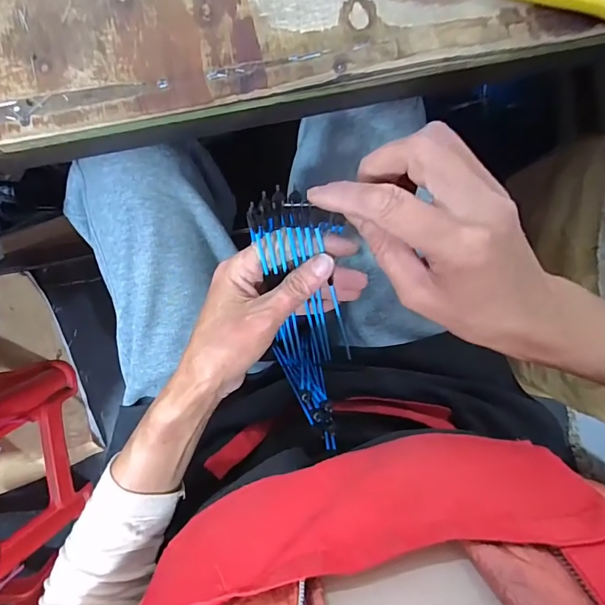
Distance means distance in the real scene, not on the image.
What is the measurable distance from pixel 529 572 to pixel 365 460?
0.09 m

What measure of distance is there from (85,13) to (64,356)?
0.87 meters

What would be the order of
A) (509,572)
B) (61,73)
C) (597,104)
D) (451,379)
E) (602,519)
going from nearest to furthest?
(509,572)
(602,519)
(61,73)
(451,379)
(597,104)

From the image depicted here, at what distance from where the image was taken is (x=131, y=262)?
38.2 centimetres

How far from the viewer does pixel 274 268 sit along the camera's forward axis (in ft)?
0.98

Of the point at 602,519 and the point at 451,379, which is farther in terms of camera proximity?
the point at 451,379

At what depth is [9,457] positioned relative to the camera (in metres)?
0.96

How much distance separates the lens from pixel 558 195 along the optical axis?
53.3cm

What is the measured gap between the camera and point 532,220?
1.864 feet

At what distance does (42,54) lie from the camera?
1.004 ft

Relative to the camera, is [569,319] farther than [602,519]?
Yes

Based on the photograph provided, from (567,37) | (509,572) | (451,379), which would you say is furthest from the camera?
(451,379)

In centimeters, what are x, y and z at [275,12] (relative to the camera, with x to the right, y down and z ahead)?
(-2.4, -20.5, 32.7)

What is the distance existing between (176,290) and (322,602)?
28.5cm

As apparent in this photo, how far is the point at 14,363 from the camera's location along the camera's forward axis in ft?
3.09

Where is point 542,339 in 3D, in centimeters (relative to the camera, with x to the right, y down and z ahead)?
(13.3, 2.4, 26.8)

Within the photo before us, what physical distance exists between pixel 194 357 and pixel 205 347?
10 mm

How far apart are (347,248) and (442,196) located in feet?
0.25

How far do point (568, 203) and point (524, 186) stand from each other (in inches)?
2.91

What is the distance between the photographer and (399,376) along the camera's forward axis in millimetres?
443

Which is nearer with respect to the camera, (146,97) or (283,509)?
(283,509)

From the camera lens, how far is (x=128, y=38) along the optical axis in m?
0.31

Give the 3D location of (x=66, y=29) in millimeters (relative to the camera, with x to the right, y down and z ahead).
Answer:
(-173, -195, 308)
